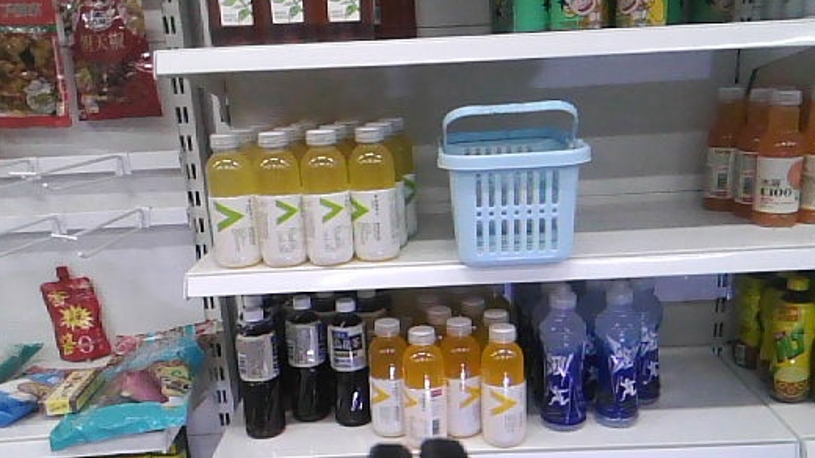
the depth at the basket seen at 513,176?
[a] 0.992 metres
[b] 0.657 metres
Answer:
[a]
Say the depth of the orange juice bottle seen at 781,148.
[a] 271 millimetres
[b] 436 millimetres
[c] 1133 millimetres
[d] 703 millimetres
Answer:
[c]
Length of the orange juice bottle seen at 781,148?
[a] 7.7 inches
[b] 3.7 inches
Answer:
[a]
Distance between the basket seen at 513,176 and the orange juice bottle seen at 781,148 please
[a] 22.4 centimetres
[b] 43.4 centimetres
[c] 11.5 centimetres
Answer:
[b]
